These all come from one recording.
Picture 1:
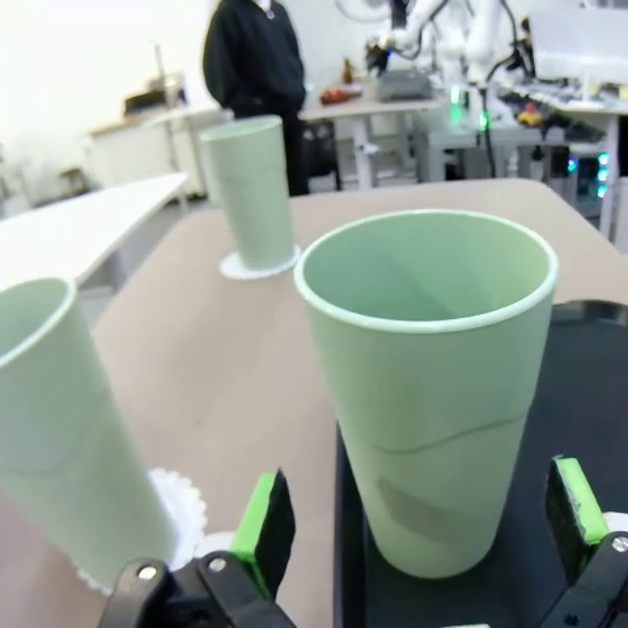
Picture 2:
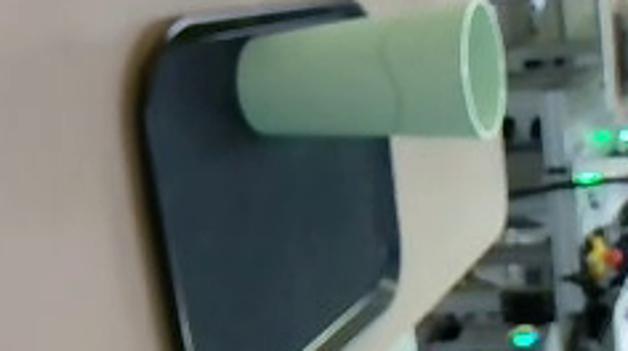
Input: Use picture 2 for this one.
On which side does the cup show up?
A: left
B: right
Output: B
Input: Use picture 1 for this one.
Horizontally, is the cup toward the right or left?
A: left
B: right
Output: B
